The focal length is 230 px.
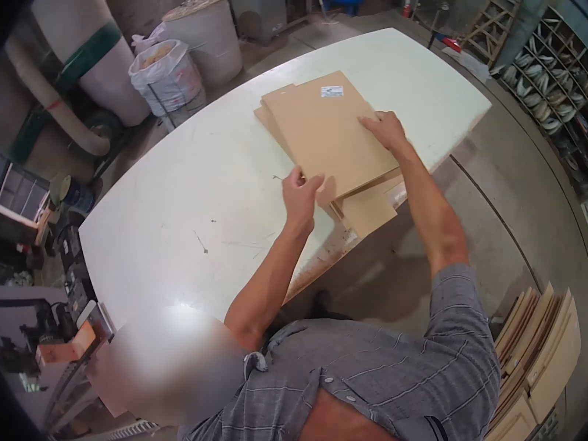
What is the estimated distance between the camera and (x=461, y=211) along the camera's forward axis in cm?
152.7

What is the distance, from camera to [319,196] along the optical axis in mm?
522

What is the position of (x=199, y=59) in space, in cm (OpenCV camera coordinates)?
(-83.3, -134.8, 144.5)

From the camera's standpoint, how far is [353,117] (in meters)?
0.516

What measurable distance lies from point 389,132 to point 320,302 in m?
1.272

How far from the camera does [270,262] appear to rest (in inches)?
16.28

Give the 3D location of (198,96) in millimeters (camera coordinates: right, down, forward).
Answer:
(-863, -1066, 1649)

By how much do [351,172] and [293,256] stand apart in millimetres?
239

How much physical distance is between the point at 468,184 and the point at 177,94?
8.565ft

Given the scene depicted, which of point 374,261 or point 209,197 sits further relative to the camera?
point 374,261

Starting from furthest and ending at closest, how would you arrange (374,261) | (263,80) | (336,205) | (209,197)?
(374,261) → (263,80) → (209,197) → (336,205)

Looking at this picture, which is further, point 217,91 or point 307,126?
point 217,91

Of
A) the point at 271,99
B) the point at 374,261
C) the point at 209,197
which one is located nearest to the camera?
the point at 271,99

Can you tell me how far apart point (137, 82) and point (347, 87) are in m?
1.732

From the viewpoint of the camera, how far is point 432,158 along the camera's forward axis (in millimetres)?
674

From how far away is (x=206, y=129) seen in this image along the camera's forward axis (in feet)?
2.412

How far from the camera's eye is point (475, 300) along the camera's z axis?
0.246 meters

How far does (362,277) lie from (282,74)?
1337 millimetres

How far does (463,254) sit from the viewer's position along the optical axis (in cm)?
32.2

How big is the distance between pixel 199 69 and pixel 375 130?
1792 millimetres

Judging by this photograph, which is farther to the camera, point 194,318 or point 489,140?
point 489,140

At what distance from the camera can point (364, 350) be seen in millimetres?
291

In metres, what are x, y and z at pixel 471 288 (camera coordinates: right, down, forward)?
(0.265, 0.108, 0.254)
